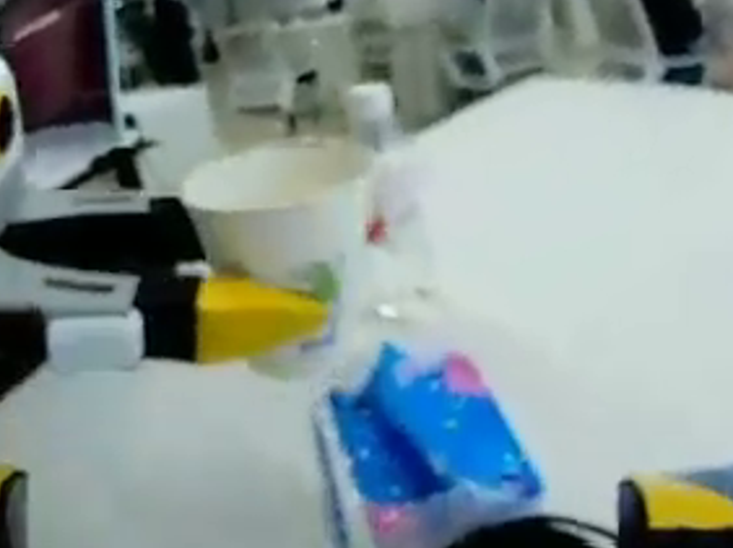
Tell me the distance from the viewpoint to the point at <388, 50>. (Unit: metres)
3.590 metres
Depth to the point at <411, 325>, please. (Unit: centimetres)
43.0 centimetres
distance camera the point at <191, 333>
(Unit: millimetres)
176 millimetres
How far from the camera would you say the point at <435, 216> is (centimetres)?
59.2 centimetres
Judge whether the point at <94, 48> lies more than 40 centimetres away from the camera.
Yep
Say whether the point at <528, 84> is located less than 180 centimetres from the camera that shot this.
Yep
